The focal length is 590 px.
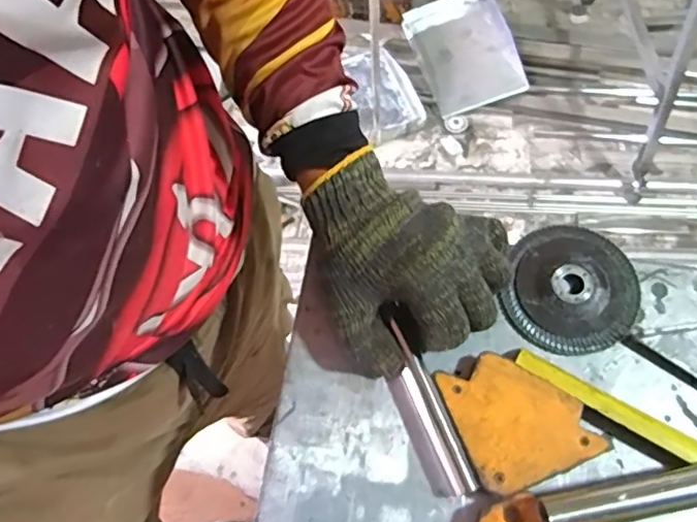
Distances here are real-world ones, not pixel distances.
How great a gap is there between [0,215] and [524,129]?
1370mm

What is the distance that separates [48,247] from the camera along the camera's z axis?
27.5 cm

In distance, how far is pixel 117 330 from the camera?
0.36 metres

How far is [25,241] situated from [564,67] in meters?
1.54

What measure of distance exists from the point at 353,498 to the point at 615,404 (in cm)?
17.7

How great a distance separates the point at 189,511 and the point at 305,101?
0.77m

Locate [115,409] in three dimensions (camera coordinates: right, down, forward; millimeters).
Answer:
(-167, 106, 428)

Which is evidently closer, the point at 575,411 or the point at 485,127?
the point at 575,411

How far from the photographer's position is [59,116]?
0.26 metres

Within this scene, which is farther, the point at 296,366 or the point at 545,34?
the point at 545,34

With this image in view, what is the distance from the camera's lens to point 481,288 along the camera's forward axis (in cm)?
37.1

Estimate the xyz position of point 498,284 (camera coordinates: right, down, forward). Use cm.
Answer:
(9.9, 1.5, 38.1)

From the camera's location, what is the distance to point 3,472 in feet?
1.27

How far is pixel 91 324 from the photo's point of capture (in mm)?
325

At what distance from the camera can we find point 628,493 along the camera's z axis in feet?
1.07

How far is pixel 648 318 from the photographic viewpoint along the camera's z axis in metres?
0.40

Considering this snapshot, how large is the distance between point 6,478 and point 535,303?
36.7 cm

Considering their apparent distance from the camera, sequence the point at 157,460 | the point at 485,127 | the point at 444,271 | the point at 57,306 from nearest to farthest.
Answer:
the point at 57,306, the point at 444,271, the point at 157,460, the point at 485,127

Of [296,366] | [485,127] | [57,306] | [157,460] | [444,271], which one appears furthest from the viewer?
[485,127]

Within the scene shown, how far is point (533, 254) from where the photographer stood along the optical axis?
0.42 metres

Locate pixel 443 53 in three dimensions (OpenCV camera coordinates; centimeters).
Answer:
(24.8, -54.2, 151.7)

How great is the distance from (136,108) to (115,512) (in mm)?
313

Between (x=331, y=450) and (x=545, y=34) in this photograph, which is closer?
(x=331, y=450)
